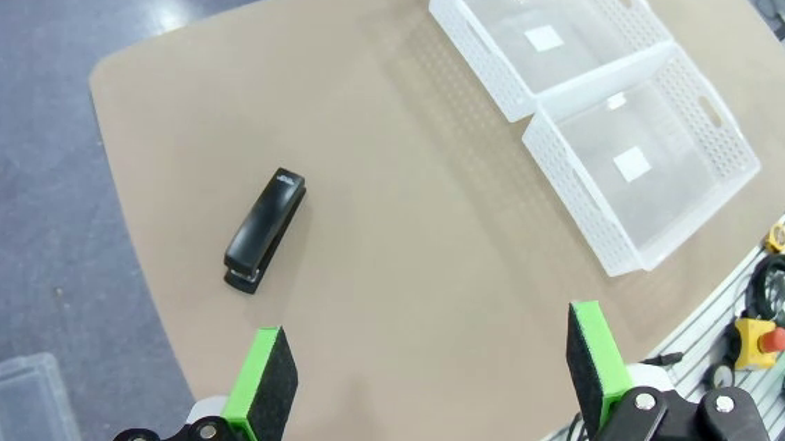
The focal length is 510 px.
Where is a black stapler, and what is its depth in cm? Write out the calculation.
Pixel: (254, 245)
Opposite edges: (245, 220), (280, 238)
Size in the image = √((280 − 245)² + (238 − 220)²) = 39 px
Actual size ≈ 3.5 cm
Depth = focal length × actual size / size in the image = 510 × 3.5 / 39 = 45.8 cm
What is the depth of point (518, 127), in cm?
58.5
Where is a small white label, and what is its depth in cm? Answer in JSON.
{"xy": [631, 162], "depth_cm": 59.2}
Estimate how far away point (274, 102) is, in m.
0.547
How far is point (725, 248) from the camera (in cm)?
56.9
